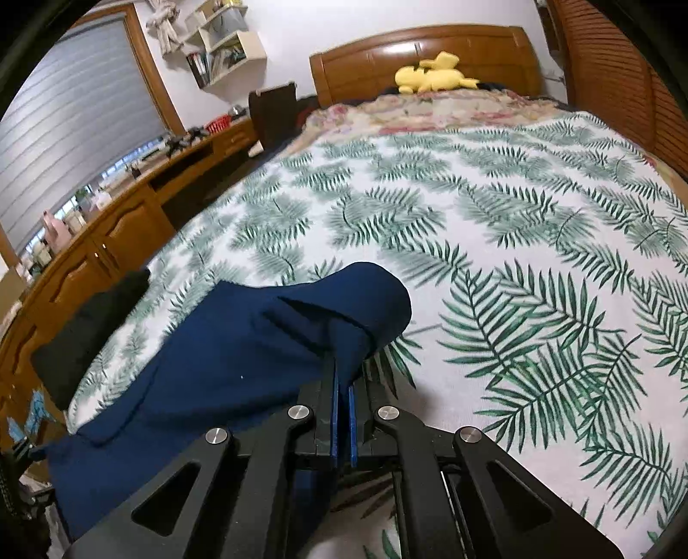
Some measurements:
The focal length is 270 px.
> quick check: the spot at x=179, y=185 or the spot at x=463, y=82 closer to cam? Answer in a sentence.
The closer one is the spot at x=463, y=82.
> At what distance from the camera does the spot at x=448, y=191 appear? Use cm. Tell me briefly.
Depth: 31.0 cm.
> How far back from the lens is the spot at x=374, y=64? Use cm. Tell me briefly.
109.2 cm.
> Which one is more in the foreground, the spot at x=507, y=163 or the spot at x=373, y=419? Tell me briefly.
The spot at x=373, y=419, it seems.
